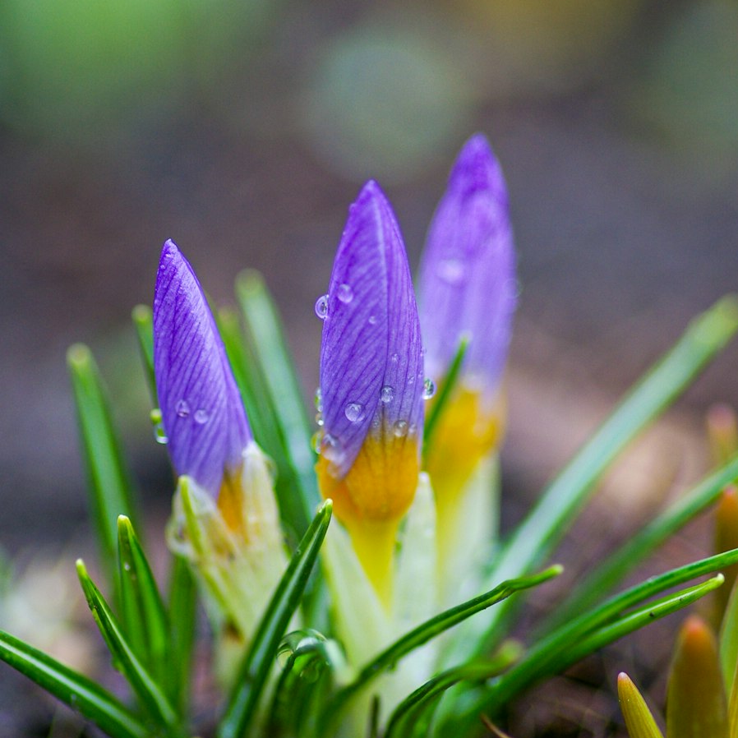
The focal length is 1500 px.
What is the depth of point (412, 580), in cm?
14.8
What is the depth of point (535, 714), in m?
0.175
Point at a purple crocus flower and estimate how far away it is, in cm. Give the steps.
Location: (370, 382)
Edge pixels: (370, 182), (380, 586)
Size in the image = sqrt((380 - 370)**2 + (586 - 182)**2) = 404 px
Physical size ~ 3.6 cm
Depth = focal length * physical size / size in the image = 1500 * 3.6 / 404 = 13.4 cm
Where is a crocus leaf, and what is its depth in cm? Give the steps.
Location: (602, 459)
Edge pixels: (449, 660), (733, 297)
Size in the image = sqrt((733 - 449)**2 + (660 - 297)**2) = 461 px
Physical size ~ 5.1 cm
Depth = focal length * physical size / size in the image = 1500 * 5.1 / 461 = 16.6 cm
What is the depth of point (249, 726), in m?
0.145
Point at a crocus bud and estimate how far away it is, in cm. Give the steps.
Location: (483, 327)
Edge pixels: (450, 598), (476, 135)
Size in the image = sqrt((476 - 450)**2 + (598 - 135)**2) = 464 px
Physical size ~ 4.8 cm
Depth = focal length * physical size / size in the image = 1500 * 4.8 / 464 = 15.5 cm
